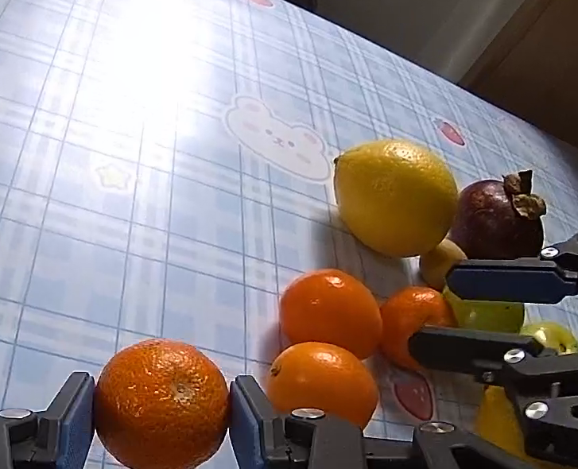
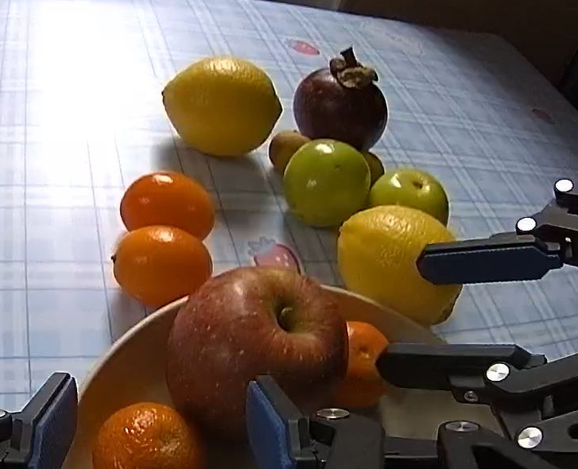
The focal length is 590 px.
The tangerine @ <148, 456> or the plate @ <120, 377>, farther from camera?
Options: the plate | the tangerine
the plate
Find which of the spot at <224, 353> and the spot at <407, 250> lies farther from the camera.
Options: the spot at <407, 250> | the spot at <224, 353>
the spot at <407, 250>
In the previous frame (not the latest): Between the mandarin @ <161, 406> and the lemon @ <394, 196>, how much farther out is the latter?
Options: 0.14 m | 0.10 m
0.14 m
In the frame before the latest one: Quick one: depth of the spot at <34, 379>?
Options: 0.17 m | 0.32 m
0.17 m
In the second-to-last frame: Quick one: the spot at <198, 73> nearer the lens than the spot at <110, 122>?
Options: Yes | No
No
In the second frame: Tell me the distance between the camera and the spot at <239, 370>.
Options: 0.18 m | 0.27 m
0.18 m
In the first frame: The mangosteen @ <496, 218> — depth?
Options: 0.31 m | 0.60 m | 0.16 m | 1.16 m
0.31 m
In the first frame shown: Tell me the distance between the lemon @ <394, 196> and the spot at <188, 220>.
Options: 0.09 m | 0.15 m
0.09 m
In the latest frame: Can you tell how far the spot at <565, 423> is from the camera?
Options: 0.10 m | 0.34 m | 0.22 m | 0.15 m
0.15 m
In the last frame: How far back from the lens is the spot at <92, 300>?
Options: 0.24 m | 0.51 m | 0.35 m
0.24 m
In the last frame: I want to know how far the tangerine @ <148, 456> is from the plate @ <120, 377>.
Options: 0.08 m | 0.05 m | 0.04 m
0.04 m
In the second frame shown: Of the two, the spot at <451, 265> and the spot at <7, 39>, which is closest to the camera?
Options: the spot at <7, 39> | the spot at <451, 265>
the spot at <451, 265>
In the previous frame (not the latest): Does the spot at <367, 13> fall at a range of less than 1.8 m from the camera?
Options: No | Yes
Yes
